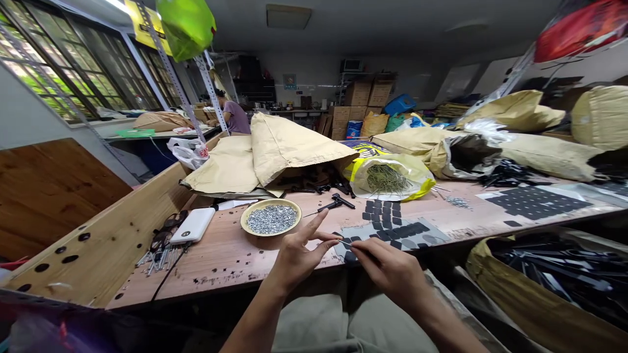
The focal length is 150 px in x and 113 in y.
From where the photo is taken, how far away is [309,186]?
688 mm

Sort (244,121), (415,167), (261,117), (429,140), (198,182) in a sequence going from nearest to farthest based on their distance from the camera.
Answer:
(198,182)
(415,167)
(429,140)
(261,117)
(244,121)

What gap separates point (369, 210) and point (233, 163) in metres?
0.643

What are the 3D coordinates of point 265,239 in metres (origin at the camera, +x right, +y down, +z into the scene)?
(-0.118, 0.246, 0.444)

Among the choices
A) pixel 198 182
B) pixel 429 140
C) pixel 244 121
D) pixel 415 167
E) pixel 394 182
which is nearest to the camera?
pixel 198 182

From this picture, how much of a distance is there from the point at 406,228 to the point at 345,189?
0.901 feet

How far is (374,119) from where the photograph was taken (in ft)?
8.011

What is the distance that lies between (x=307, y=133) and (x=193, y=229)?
0.748 metres

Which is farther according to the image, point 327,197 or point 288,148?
point 288,148

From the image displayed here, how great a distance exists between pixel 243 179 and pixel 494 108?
5.898ft

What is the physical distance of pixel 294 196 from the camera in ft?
2.053

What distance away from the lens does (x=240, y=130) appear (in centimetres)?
193.8

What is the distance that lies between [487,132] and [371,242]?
48.66 inches

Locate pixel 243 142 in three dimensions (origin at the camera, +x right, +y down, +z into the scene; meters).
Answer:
(-0.360, -0.248, 0.886)

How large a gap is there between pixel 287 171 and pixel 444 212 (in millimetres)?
654

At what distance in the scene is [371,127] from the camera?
97.63 inches

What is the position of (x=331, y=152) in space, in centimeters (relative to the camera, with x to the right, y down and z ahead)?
(10.5, -12.5, 64.9)

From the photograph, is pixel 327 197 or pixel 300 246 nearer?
pixel 300 246

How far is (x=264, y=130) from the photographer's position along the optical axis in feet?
2.770

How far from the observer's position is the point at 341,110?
8.159 feet

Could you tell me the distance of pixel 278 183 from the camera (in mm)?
675

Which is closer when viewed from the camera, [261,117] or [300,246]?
[300,246]

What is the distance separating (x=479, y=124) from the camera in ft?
3.076
